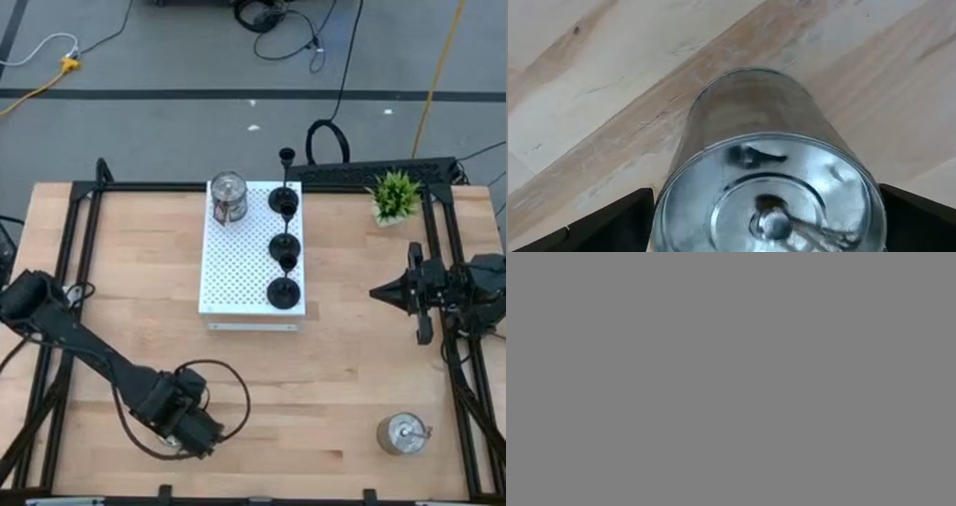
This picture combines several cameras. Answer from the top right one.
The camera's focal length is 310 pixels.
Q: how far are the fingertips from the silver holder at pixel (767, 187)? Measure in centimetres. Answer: 1.7
